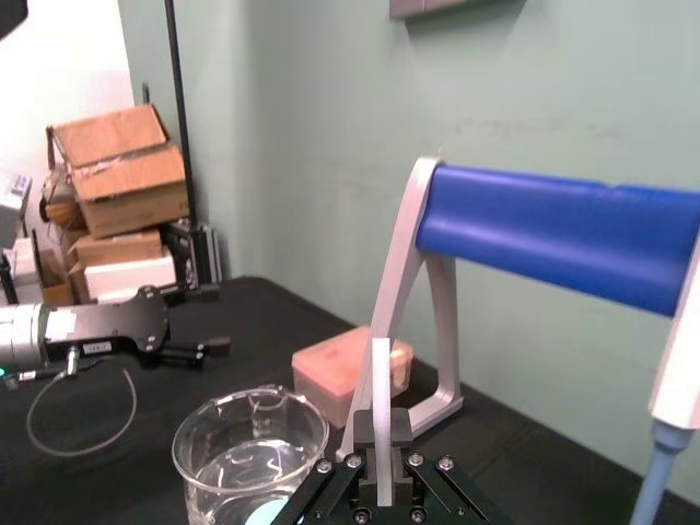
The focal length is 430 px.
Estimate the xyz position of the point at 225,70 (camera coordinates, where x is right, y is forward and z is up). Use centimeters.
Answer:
(-41.7, 139.1, 64.7)

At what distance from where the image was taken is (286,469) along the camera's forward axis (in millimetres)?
296

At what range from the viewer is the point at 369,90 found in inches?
36.01

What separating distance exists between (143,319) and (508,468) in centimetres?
36.2

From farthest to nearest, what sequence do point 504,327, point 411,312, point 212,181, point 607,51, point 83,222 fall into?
1. point 83,222
2. point 212,181
3. point 411,312
4. point 504,327
5. point 607,51

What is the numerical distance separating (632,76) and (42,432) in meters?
0.801

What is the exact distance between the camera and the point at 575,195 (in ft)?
0.883

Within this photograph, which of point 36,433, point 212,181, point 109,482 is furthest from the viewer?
point 212,181

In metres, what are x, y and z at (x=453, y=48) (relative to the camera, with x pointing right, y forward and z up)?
(0.170, 0.737, 0.381)

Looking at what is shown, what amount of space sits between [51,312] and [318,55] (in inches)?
33.97

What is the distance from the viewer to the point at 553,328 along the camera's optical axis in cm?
70.9

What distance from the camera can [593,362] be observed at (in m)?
0.670

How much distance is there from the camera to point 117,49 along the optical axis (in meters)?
2.169

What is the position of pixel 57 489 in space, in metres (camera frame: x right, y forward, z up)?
(-0.257, 0.369, -0.190)

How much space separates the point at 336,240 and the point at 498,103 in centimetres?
55.0

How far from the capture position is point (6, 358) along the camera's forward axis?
1.116 feet

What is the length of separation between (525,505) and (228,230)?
1.492m

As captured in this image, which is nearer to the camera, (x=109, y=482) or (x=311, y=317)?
(x=109, y=482)

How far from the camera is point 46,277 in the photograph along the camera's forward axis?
80.44 inches

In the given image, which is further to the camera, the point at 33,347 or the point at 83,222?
the point at 83,222

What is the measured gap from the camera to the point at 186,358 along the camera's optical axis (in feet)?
1.250

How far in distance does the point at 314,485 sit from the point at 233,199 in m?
1.518

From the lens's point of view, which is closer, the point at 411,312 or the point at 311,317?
the point at 311,317
